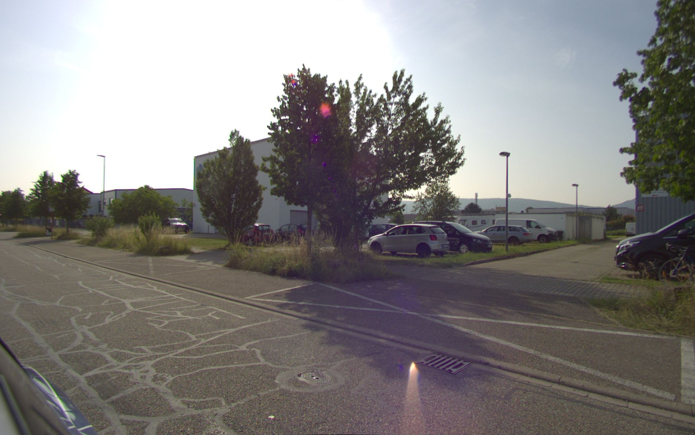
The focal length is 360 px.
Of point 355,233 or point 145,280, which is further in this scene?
point 355,233

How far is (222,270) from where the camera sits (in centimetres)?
1227

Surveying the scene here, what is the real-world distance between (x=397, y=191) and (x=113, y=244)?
708 inches

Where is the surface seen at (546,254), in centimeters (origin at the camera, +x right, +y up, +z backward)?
(1094, -197, -1930)

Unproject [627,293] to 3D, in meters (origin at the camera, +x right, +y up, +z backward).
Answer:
(5.95, -1.56, -7.54)

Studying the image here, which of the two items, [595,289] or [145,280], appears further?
[145,280]

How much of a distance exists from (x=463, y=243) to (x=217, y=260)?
37.2ft

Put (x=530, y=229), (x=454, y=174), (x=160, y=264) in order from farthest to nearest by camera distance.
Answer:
(x=530, y=229), (x=160, y=264), (x=454, y=174)

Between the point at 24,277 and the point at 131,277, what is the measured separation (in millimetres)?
2905

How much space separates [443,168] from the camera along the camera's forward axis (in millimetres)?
13836

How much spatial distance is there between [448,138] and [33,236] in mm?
41794

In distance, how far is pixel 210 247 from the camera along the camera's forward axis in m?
23.3

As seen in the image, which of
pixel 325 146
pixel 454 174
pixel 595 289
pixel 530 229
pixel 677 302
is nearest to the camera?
pixel 677 302

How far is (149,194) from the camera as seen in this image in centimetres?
4896

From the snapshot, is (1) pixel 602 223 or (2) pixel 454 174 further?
(1) pixel 602 223

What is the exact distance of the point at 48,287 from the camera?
359 inches

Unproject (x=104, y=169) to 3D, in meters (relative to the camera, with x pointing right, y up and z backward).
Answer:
(-24.84, 4.77, -37.67)

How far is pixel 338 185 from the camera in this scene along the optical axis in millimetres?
11312

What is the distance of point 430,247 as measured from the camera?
50.1ft

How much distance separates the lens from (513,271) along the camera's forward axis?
1128 centimetres

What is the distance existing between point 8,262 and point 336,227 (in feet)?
46.1

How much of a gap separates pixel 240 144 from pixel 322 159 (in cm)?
1220

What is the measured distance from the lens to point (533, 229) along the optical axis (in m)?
29.4
